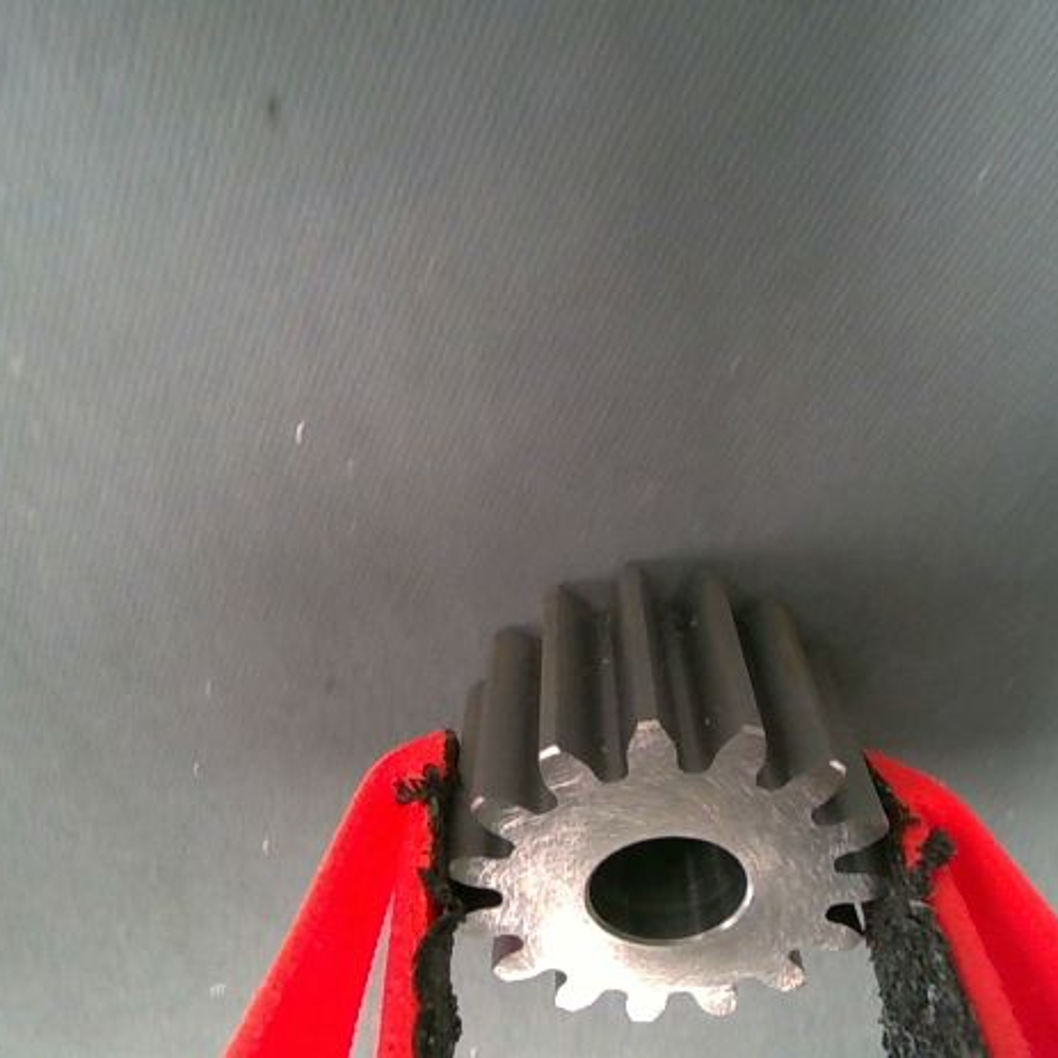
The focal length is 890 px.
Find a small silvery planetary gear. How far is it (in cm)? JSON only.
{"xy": [670, 816], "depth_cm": 7.7}
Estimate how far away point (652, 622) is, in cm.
8.7
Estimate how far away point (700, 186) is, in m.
0.07
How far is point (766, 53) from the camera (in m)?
0.07
